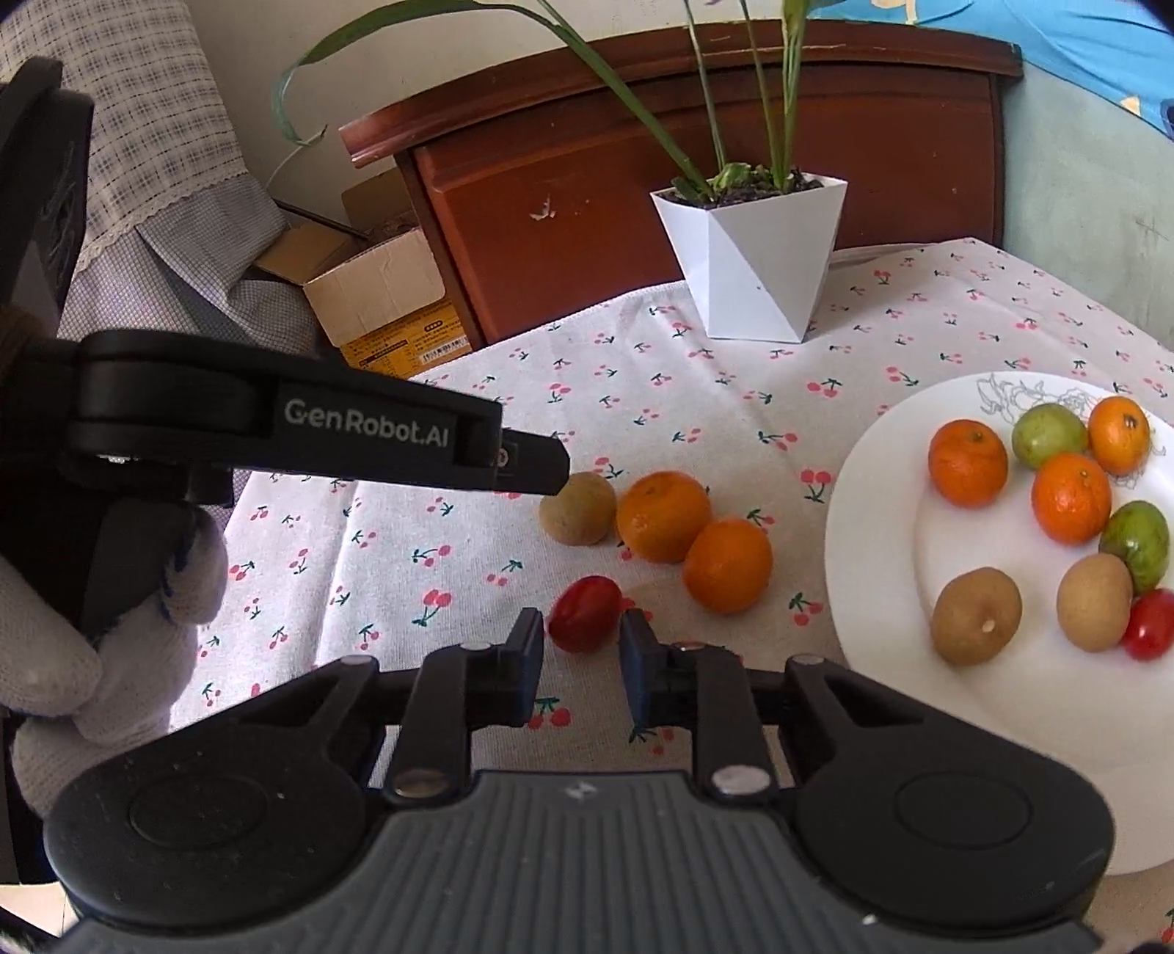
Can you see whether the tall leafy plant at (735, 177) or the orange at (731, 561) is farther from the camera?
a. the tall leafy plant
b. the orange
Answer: a
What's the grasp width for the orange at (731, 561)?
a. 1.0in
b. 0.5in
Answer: a
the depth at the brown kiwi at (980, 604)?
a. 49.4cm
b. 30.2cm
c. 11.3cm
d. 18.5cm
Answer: c
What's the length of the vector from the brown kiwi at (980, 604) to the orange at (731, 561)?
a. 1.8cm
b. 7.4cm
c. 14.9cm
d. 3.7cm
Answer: b
